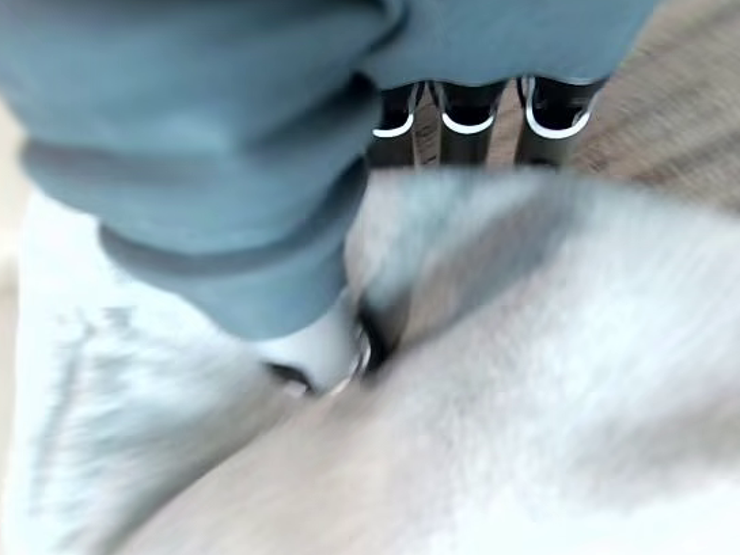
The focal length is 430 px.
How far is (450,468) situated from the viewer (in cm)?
8.2

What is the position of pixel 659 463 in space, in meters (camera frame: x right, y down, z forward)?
(0.056, 0.036, 0.082)

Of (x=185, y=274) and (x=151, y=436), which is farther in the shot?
(x=151, y=436)

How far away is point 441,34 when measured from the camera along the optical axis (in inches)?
2.61

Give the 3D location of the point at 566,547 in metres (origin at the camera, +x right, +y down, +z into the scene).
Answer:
(0.037, 0.051, 0.078)

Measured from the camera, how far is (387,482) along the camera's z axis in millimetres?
85

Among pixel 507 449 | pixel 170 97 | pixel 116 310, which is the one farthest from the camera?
pixel 116 310

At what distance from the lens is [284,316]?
0.248 ft

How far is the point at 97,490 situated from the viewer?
0.09m

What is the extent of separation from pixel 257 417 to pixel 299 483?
19mm

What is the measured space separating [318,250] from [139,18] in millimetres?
35

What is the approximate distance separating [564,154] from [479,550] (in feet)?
0.30

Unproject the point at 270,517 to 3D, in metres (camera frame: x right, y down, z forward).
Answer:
(-0.020, 0.050, 0.086)

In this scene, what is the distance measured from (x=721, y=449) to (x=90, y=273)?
144mm

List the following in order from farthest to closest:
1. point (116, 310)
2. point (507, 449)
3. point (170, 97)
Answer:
point (116, 310)
point (507, 449)
point (170, 97)

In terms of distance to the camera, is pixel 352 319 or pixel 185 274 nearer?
pixel 185 274

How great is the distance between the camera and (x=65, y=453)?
92 millimetres

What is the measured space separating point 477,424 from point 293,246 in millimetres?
52

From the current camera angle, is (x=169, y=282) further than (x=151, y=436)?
No

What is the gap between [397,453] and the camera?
87 millimetres

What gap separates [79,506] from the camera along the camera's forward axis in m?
0.09

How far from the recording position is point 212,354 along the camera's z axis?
104mm

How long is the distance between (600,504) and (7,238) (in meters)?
0.18
